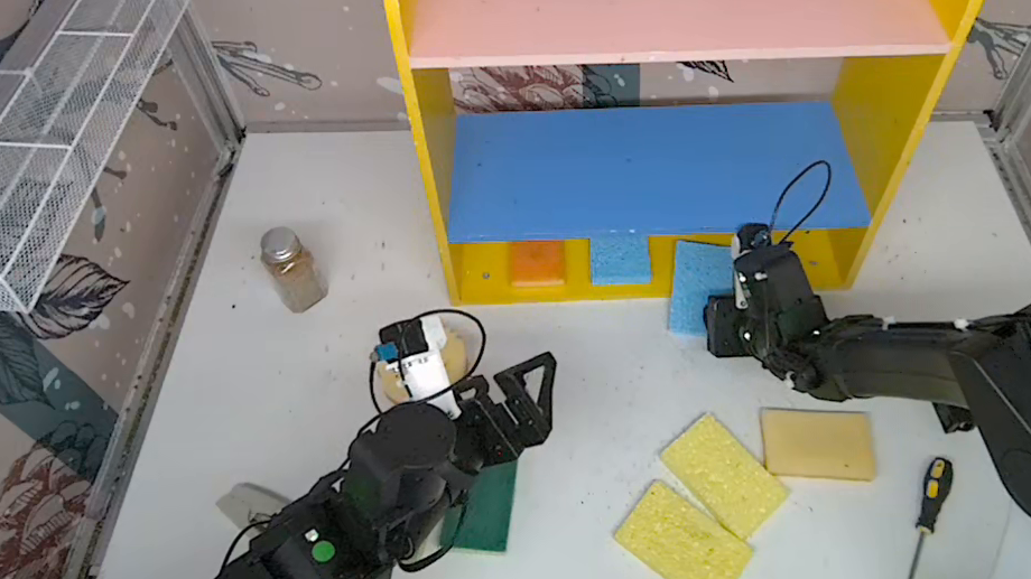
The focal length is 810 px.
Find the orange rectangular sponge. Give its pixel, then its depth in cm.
(535, 265), 104.5 cm
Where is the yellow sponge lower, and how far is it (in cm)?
(693, 551), 82.7 cm
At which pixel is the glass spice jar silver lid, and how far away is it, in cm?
(299, 278), 98.3 cm
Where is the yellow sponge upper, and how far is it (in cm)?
(712, 460), 88.8 cm
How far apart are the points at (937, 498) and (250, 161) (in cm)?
100.9
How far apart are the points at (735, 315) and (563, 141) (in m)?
0.288
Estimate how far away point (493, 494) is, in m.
0.863
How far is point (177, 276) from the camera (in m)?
1.125
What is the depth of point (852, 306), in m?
1.052
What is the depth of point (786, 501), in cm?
87.4
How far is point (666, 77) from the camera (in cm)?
122.5
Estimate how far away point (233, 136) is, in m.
1.259
